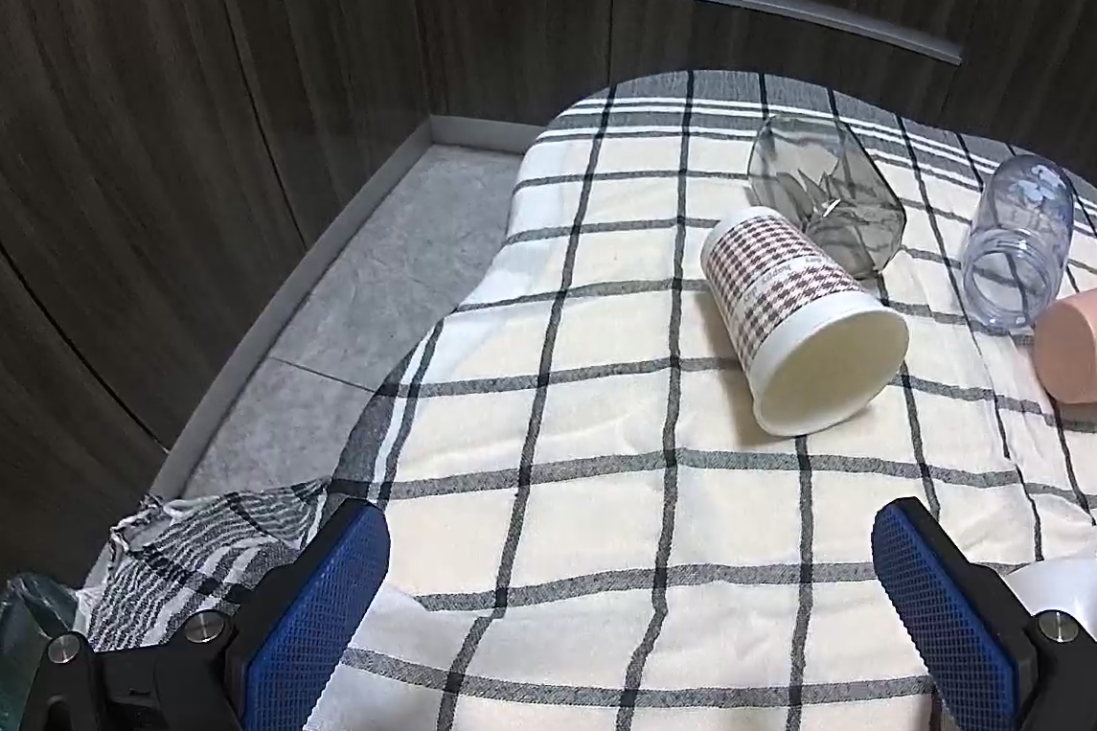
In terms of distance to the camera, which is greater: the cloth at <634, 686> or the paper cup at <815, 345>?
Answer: The paper cup
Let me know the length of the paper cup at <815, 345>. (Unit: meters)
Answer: 0.104m
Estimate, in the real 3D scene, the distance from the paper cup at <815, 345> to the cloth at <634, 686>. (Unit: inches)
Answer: 5.6in
